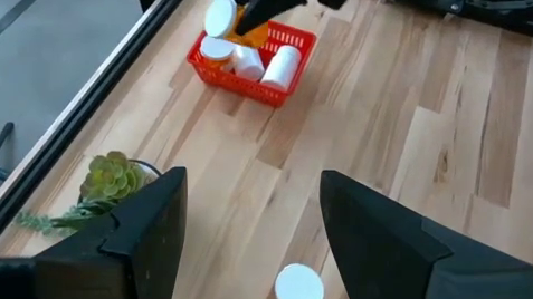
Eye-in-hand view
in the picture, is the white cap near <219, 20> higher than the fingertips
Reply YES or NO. YES.
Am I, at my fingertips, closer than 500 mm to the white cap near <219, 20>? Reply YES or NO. YES
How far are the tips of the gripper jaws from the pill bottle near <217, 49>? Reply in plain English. The gap is 389 mm.
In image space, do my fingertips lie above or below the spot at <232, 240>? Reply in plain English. The fingertips appear above the spot at <232, 240> in the 2D image.
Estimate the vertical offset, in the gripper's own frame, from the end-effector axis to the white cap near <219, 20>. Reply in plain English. In the gripper's own frame, the vertical correction needed to align with the white cap near <219, 20> is 29 mm up.
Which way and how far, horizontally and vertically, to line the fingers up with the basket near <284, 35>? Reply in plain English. Adjust 72 mm to the right and 1 mm up.
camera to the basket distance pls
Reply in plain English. 518 mm or so.
